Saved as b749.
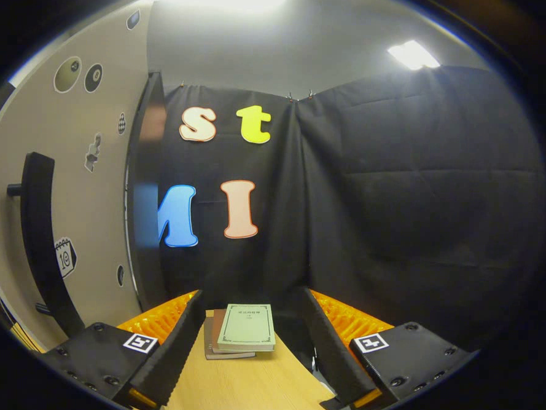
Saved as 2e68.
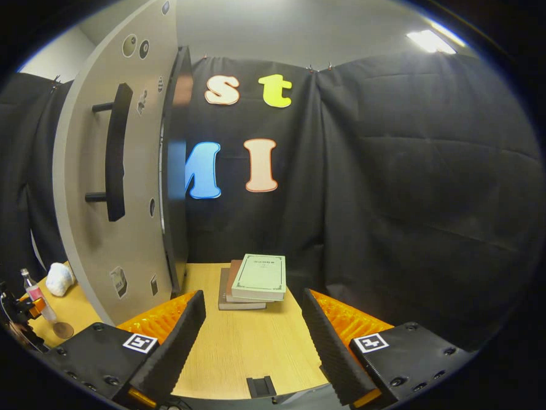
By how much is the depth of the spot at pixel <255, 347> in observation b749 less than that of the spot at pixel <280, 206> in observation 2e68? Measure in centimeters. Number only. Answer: 47.5
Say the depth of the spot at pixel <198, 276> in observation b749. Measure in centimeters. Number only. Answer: 70.0
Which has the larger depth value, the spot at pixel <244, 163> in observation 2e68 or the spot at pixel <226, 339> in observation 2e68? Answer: spot at pixel <244, 163> in observation 2e68
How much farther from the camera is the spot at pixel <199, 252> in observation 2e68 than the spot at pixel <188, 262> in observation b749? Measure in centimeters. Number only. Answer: 11.1
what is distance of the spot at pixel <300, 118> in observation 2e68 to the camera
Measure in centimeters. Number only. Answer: 86.5
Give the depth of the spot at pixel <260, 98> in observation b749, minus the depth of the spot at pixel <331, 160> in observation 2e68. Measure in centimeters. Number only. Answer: 11.9
